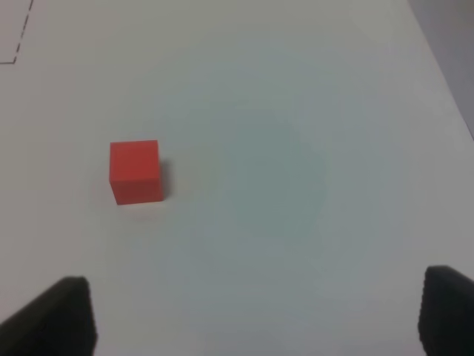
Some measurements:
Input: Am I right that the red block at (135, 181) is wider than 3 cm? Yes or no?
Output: yes
